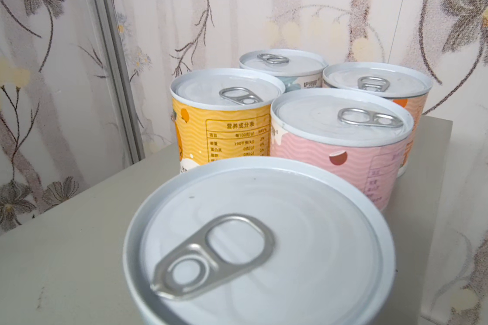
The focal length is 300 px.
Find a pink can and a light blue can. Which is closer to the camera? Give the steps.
Pink can: pixel (337, 144), depth ≈ 13.5 cm
Light blue can: pixel (256, 277), depth ≈ 7.5 cm
Compare the depths: 7.5 < 13.5
Closer: light blue can
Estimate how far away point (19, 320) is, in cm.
12.9
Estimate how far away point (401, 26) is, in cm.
39.5
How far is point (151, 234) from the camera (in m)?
0.086
